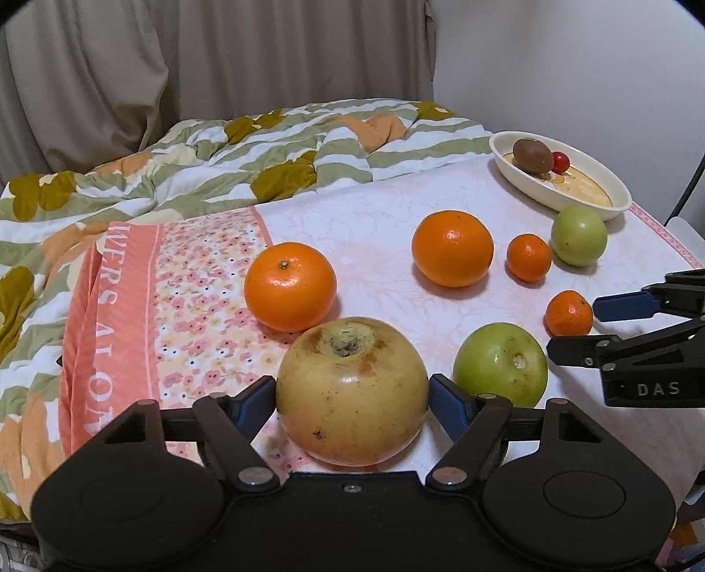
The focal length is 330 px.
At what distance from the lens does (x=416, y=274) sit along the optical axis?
24.1 centimetres

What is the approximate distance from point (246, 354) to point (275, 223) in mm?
139

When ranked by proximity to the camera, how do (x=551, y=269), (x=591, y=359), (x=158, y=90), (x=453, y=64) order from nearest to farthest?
(x=591, y=359)
(x=551, y=269)
(x=158, y=90)
(x=453, y=64)

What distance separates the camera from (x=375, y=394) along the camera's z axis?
11.8cm

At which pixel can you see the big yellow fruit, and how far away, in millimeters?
[352,392], 118 millimeters

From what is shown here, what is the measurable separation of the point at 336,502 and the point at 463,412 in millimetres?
66

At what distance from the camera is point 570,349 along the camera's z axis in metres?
0.163

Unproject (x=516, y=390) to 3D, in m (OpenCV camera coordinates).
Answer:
(0.076, 0.038, 0.135)

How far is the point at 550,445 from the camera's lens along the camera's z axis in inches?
2.60

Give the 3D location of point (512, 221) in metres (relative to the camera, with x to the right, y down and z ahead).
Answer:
(0.156, -0.083, 0.286)

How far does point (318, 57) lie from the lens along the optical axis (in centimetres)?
107.0

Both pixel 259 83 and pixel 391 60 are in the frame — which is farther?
pixel 391 60

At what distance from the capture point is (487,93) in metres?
0.967

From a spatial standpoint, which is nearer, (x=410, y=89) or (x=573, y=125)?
(x=573, y=125)

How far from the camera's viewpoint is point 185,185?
2.262ft

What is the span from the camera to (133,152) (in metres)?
0.965

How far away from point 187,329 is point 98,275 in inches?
5.11

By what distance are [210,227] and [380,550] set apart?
321 mm
